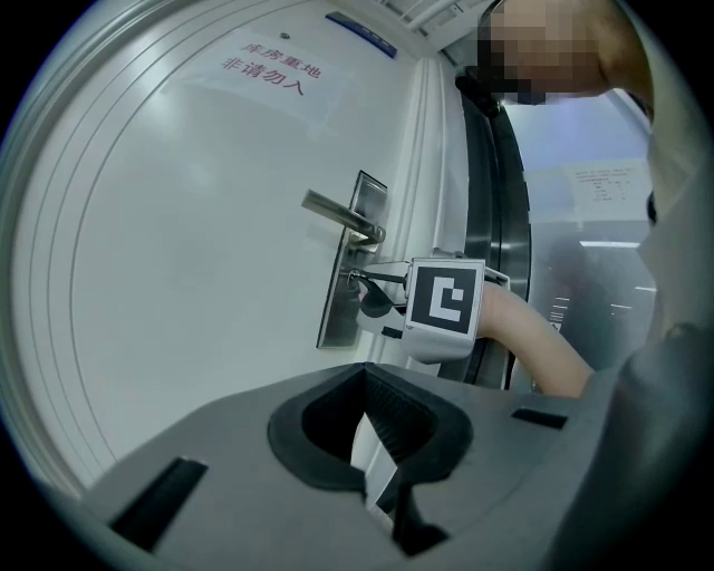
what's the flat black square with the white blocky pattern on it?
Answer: It's a fiducial marker, the kind used for visual tracking.
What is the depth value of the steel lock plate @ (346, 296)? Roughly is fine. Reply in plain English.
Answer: Approximately 11 inches.
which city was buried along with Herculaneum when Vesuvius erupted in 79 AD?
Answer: Pompeii was buried in that eruption.
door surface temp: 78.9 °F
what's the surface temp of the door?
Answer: The door's surface temperature is 78.9 °F.
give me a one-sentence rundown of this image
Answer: A fisheye view from a gripper shows a white door with red Chinese text on it, while a person's arm with a marker-tagged device reaches toward the lock below the handle.
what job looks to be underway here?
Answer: Working a key in a door lock
